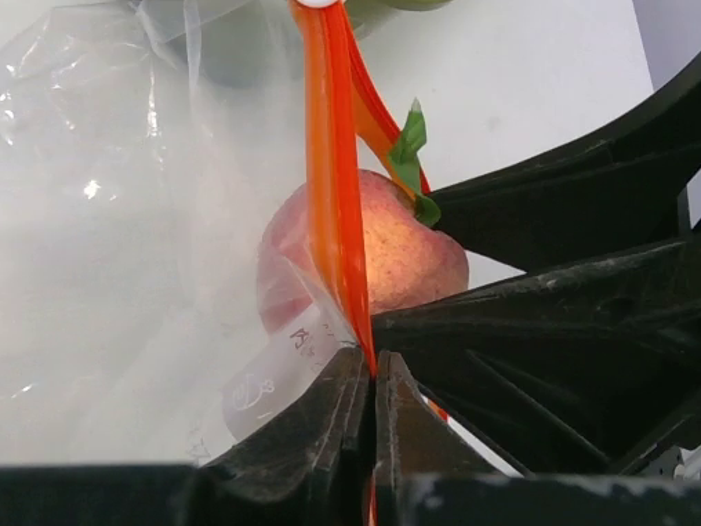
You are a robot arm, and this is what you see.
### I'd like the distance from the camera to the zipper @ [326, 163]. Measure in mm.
151 millimetres

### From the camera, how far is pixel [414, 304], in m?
0.179 metres

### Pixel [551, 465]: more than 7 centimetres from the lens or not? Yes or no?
yes

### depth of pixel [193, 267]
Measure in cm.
35.8 centimetres

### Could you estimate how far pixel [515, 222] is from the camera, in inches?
8.1 inches

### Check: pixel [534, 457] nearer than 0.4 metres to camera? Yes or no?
yes

